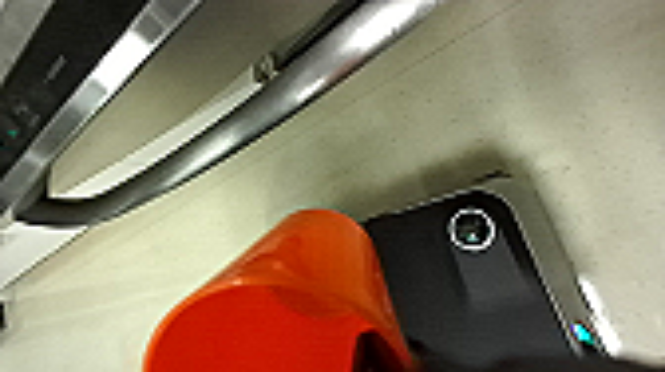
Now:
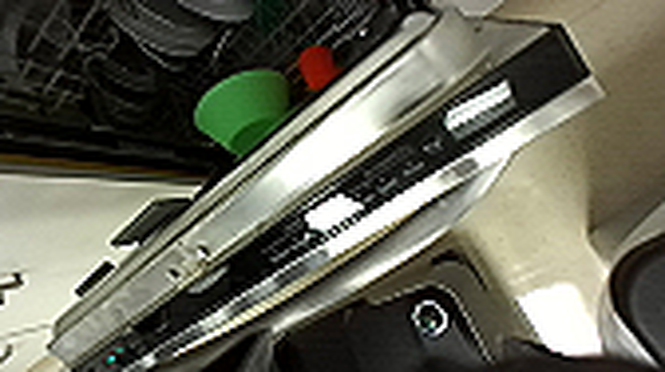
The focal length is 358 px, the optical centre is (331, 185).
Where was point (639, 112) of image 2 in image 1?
out of view
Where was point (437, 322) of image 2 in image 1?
[481, 234]
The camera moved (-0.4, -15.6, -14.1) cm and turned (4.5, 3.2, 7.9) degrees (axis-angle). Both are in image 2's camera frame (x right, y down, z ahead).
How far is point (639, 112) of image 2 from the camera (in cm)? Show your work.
Match in image 1: out of view, so can't triangulate
Depth by eye: about 69.5 cm
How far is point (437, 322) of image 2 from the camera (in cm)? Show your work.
Match in image 1: (481, 234)
Lens distortion: small
Without the rotation = (481, 234) rotated by (-4.5, -3.2, -7.9) degrees = (467, 242)
Disparity in y = 242 - 322 = -80 px
Pixels from centre = 242 - 185 = 57 px
Depth = (focal length * move down - pixels from centre * move ahead) / disparity = (358 * (-15.6) - 57 * (-14.1)) / (-80) = (-5584.8 - (-803.7)) / (-80) = -4781.1 / (-80) = 59.8 cm
